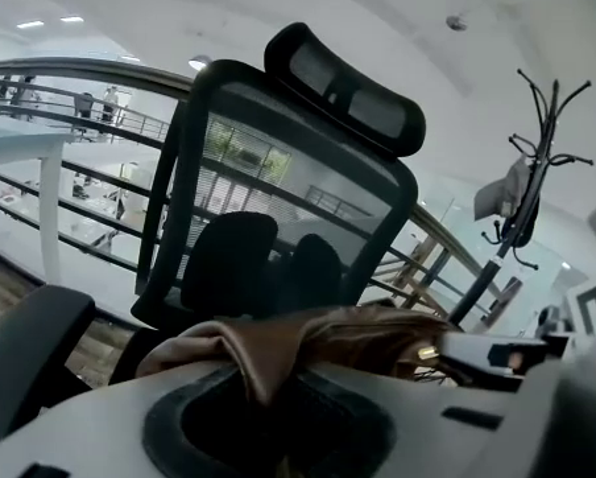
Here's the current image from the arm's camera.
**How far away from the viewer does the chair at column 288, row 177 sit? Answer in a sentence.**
Relative to the camera, the chair at column 288, row 177 sits at a depth of 349 mm.

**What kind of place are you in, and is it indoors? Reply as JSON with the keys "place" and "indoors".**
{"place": "office", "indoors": true}

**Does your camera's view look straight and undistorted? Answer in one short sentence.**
No, the view is tilted and curved as if through a wide-angle lens.

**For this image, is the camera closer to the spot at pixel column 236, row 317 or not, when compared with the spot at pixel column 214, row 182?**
no

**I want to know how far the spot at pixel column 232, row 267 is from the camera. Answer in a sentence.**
The spot at pixel column 232, row 267 has a depth from the camera of 334 mm.

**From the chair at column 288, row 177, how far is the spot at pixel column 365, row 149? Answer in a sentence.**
The Euclidean distance from the chair at column 288, row 177 to the spot at pixel column 365, row 149 measures 182 mm.

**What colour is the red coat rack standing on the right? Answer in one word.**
Black

